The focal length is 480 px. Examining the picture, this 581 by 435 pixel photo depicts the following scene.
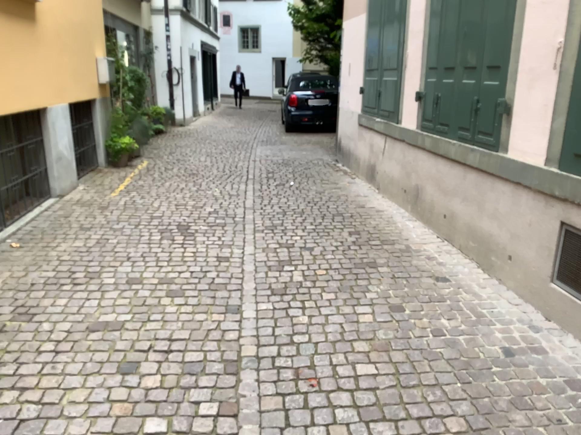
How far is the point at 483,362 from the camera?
2.42 m

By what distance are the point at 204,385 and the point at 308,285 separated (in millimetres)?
1236

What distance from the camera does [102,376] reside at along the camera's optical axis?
2334 millimetres

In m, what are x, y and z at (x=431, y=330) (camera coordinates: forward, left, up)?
(2.73, -0.84, -0.65)

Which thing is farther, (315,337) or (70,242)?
(70,242)

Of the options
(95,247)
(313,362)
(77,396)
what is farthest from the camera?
(95,247)

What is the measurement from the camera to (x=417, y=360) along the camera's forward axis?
2.46m

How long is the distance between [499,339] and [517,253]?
74 centimetres

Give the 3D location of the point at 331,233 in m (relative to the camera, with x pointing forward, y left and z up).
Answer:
(4.44, -0.43, -0.15)

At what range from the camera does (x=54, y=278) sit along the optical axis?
3.36m

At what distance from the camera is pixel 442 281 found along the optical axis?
3.37 m

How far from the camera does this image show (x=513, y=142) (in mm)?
3129

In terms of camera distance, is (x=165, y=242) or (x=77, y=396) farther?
(x=165, y=242)

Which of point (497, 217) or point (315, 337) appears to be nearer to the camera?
point (315, 337)

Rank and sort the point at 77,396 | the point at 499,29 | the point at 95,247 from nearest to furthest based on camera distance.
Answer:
the point at 77,396
the point at 499,29
the point at 95,247

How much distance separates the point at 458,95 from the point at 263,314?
7.74 ft

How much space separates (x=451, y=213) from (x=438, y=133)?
2.45 feet

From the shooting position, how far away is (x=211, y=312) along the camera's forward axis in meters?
2.98

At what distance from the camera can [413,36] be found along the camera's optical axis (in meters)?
4.93

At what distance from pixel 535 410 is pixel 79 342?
2.29m

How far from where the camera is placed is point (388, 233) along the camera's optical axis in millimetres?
4434

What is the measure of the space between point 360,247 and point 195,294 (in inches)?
60.9

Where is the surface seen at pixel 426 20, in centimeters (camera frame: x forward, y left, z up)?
(446, -132, 185)
